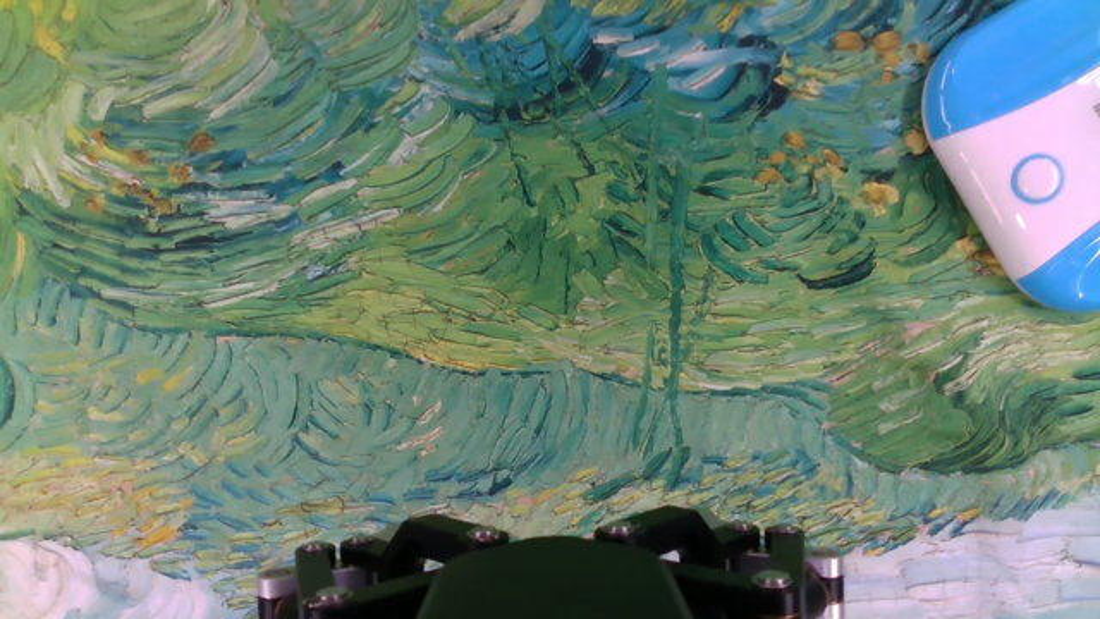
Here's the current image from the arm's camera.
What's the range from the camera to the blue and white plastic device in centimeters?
It's about 42.0 centimetres away.
